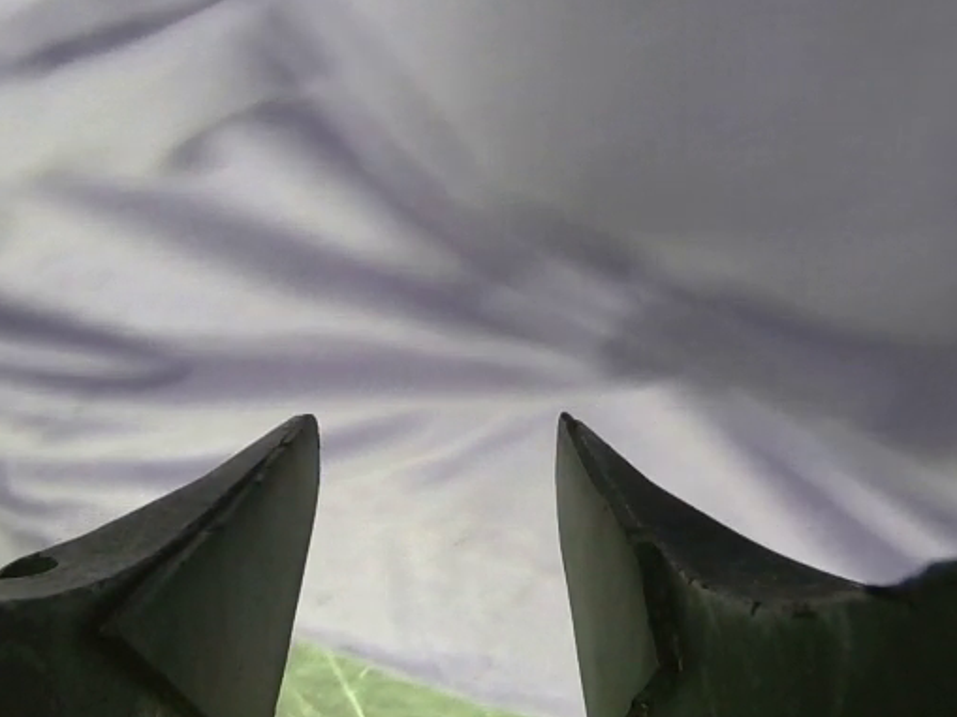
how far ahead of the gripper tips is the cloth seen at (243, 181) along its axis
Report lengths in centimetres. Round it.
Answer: Approx. 6 cm.
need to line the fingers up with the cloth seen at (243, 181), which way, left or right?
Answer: Left.
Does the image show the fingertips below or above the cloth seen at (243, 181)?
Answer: Below.
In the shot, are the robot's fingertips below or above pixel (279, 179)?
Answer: Below.
